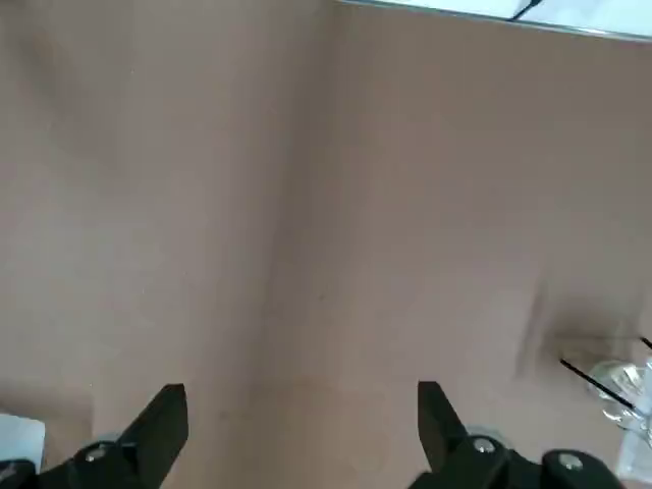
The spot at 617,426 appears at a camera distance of 0.513m.
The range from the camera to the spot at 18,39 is 0.539m.
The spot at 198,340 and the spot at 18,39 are 0.482m apart.
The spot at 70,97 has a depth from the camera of 0.541m.
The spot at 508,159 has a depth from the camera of 0.498m.
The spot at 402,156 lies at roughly 0.509m from the camera.
